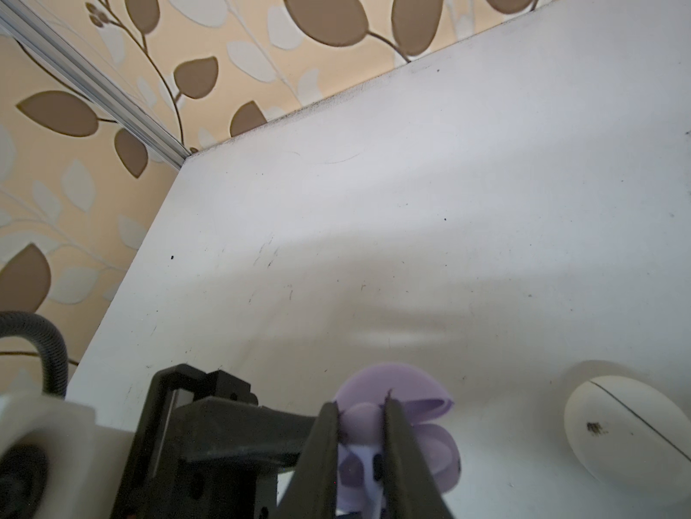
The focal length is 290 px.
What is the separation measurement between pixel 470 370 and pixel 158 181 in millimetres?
679

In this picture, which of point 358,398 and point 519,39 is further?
point 519,39

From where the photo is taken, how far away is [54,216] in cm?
48.4

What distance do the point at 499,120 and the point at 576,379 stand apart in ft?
0.731

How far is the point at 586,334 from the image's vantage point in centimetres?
17.0

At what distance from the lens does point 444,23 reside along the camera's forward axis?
376 millimetres

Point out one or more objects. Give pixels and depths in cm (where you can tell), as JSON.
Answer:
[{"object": "shut white case", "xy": [631, 433], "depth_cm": 13.0}, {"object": "open lavender charging case", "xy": [397, 390]}, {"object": "lavender earbud", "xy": [361, 427], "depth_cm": 8.6}]

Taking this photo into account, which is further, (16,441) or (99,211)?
(99,211)

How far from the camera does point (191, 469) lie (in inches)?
4.47

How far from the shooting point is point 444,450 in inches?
3.94

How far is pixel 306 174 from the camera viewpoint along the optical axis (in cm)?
38.7

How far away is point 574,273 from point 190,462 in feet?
0.759

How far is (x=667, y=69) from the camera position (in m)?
0.217

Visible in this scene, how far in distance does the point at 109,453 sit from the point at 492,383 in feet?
0.634

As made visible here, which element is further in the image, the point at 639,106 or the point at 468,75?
the point at 468,75

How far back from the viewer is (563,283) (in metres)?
0.188

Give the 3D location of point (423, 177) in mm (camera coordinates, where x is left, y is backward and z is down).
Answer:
(-80, -288, -77)

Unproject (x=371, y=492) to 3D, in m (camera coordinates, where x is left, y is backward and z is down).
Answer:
(-0.008, -0.094, 0.069)
